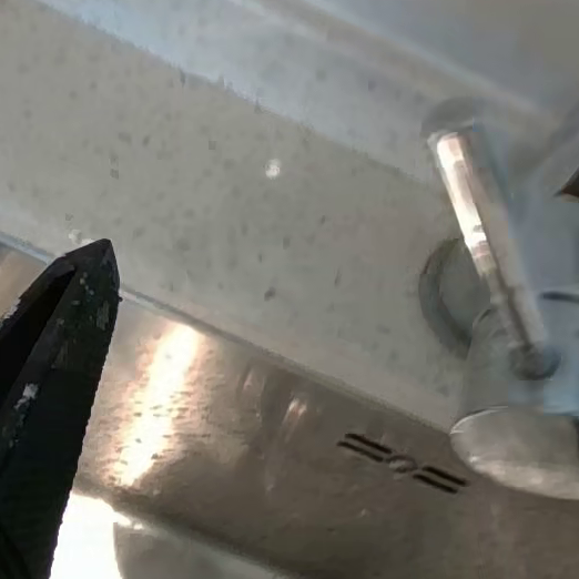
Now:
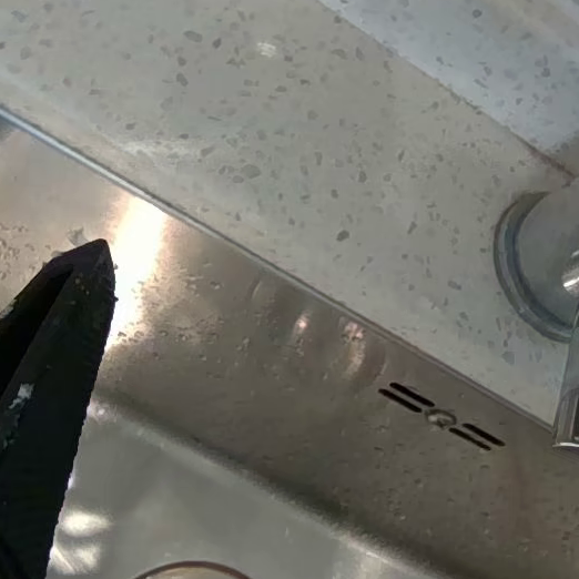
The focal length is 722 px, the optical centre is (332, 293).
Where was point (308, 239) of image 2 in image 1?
[239, 300]
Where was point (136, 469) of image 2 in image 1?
[141, 565]
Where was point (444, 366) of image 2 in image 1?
[382, 406]
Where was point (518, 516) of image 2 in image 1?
[508, 565]
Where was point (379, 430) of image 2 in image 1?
[351, 488]
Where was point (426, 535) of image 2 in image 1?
out of view
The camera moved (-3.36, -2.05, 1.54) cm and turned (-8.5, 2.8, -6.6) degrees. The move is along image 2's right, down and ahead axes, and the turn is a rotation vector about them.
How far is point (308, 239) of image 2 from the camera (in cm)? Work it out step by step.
Same point in image 1: (239, 300)
Lens distortion: small
Corrected for the turn = (239, 300) rotated by (8.5, -2.8, 6.6) degrees = (208, 179)
Parallax in x = 208 - 308 = -100 px
Pixels from centre = 208 - 332 = -124 px
Depth = (focal length * move right - pixels from centre * move ahead) / parallax = (722 * (-3.36) - (-124) * 1.54) / (-100) = (-2425.92 - (-190.96)) / (-100) = -2234.96 / (-100) = 22.3 cm
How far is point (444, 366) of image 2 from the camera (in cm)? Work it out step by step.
Same point in image 1: (382, 406)
Lens distortion: small
Corrected for the turn = (382, 406) rotated by (8.5, -2.8, 6.6) degrees = (339, 301)
Parallax in x = 339 - 444 = -105 px
Pixels from centre = 339 - 332 = 7 px
Depth = (focal length * move right - pixels from centre * move ahead) / parallax = (722 * (-3.36) - 7 * 1.54) / (-105) = (-2425.92 - 10.78) / (-105) = -2436.7 / (-105) = 23.2 cm
